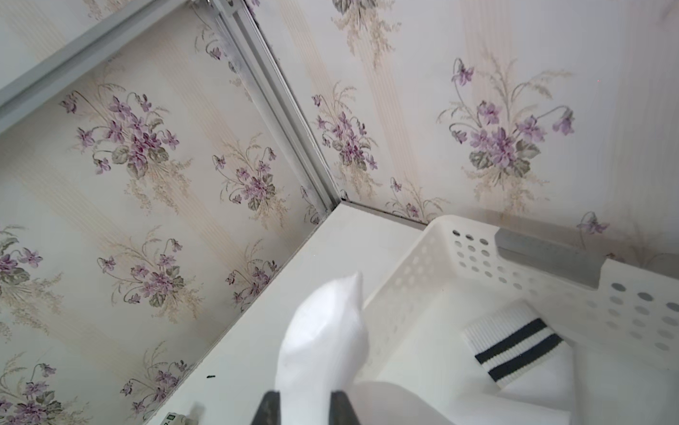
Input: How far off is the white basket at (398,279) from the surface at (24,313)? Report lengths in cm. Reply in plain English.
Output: The distance is about 47.8 centimetres.
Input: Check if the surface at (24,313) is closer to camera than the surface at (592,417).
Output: nope
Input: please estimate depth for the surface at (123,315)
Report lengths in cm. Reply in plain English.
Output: It's about 45.1 centimetres away.
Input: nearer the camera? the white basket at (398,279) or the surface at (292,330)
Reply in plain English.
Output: Looks like the surface at (292,330).
